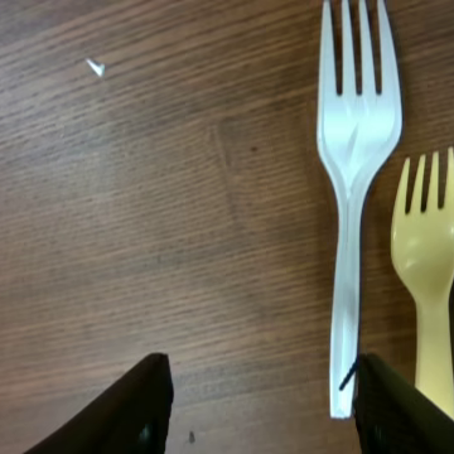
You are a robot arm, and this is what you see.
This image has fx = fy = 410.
Does aligning the hand with the yellow fork at (424, 228) involve moving right?
yes
Does aligning the hand with the white fork at (360, 120) involve moving right?
yes
how far up or down should you move the gripper, in its own frame, to line up on the white fork at (360, 120)? (Unit: mm) No need to be exact.
up: 45
